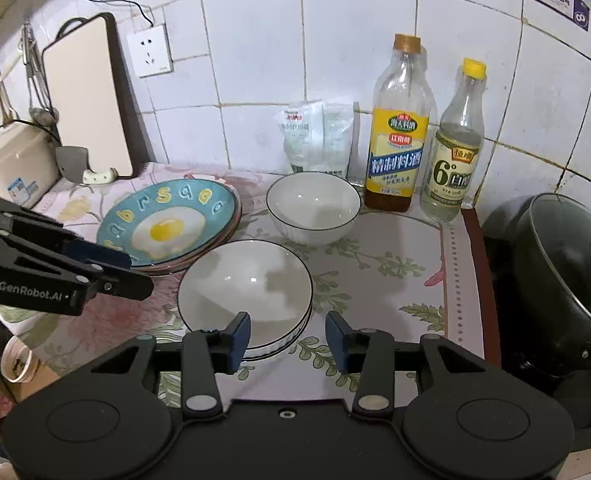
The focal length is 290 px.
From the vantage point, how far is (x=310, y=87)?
38.8 centimetres

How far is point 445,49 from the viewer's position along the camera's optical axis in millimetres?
284

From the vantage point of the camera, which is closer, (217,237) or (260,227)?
(217,237)

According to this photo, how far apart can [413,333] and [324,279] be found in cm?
12.5

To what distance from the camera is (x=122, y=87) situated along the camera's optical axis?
1.421ft

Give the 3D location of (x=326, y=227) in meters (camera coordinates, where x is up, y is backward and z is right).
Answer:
(0.018, -0.414, 0.043)

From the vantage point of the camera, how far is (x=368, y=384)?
63 mm

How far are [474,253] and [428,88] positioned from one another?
0.236 metres

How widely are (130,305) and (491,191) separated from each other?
57.6 centimetres

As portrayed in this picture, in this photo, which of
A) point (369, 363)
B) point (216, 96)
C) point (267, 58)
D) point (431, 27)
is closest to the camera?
point (369, 363)

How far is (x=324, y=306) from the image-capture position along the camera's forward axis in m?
0.328

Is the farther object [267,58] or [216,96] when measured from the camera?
[216,96]

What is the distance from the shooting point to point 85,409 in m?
0.043

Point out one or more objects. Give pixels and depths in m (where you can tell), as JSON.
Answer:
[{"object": "blue fried-egg plate", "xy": [170, 225], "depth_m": 0.393}, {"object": "dark lidded pot", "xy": [557, 279]}, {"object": "cutting board", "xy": [84, 96], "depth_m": 0.436}, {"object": "white bowl", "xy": [313, 207], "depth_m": 0.415}]

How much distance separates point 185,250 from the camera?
35.0 cm

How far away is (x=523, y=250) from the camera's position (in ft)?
0.923

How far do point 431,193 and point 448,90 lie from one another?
0.508 ft

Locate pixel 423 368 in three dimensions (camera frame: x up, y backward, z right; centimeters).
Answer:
(-3.8, -7.6, 3.9)
